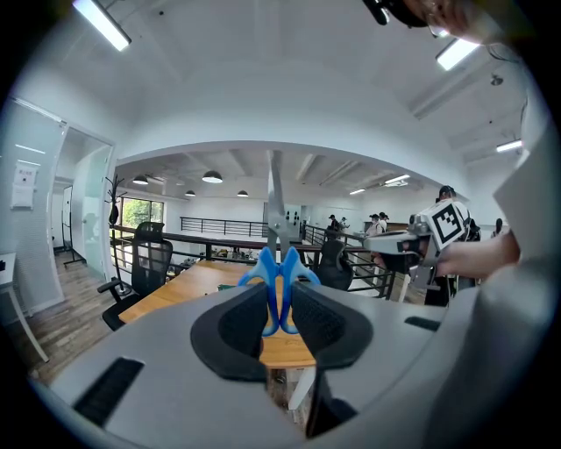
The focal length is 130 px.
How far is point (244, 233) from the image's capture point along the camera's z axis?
6.737 metres

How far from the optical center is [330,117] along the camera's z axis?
137.5 centimetres

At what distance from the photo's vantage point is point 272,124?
135.0 centimetres

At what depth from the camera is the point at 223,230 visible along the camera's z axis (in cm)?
655.7

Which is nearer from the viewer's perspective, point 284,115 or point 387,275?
point 284,115

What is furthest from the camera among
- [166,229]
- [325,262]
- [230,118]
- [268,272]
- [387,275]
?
[166,229]

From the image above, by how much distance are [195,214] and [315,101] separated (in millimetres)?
7182

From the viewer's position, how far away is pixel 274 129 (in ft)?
4.444

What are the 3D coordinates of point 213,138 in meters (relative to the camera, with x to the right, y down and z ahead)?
(-0.788, -0.981, 1.330)

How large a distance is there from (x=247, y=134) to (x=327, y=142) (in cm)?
94.2

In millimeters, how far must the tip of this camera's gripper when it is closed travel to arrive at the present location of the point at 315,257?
1481

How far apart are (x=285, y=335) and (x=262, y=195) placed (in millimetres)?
6347

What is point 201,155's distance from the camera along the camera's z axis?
4.102m

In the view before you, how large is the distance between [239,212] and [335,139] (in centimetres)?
591.3

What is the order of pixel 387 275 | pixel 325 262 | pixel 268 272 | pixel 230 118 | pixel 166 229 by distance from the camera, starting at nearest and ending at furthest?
pixel 268 272 < pixel 325 262 < pixel 230 118 < pixel 387 275 < pixel 166 229

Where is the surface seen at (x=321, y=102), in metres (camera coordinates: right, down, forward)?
(0.552, -1.562, 1.353)

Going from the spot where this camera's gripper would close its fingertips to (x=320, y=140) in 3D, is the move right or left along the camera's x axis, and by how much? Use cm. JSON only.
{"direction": "right", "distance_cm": 47.5}

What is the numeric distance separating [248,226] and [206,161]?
3.647 m

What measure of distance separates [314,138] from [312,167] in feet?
13.731

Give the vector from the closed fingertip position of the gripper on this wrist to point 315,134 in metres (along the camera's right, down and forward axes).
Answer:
(0.415, -1.072, 1.270)

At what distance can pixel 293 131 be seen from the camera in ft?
4.478

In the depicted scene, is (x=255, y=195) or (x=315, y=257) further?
(x=255, y=195)

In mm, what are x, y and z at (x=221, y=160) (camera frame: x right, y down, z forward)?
(-2301, -2350, 4723)

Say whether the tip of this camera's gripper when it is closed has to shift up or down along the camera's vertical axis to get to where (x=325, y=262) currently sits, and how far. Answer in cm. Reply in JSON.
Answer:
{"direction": "down", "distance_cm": 30.3}

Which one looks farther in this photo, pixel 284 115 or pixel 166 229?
pixel 166 229

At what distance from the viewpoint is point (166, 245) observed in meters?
0.922

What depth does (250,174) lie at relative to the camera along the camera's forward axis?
6219 mm
